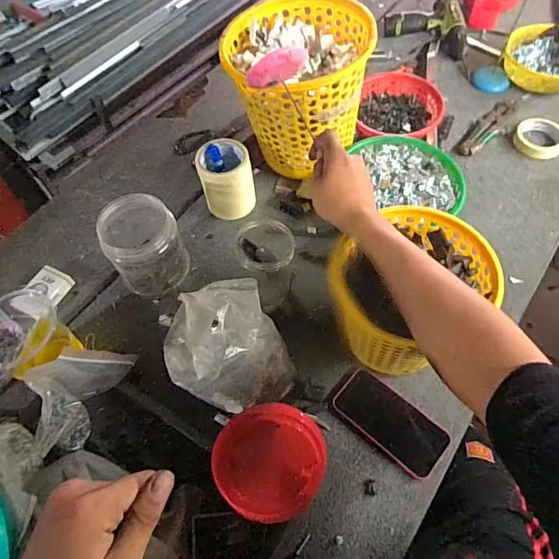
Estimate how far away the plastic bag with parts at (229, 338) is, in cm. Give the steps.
Edge pixels: (200, 288), (243, 410)
Physical size ≈ 17.4 cm
Size in the image = √((243 - 200)² + (410 - 288)²) = 129 px
Focal length ≈ 440 px
Depth = focal length × physical size / size in the image = 440 × 17.4 / 129 = 59.3 cm
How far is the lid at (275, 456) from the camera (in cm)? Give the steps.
Edge pixels: (268, 403), (268, 524)
Physical size ≈ 15.2 cm
Size in the image = 524 - 403 = 121 px
Depth = focal length × physical size / size in the image = 440 × 15.2 / 121 = 55.3 cm
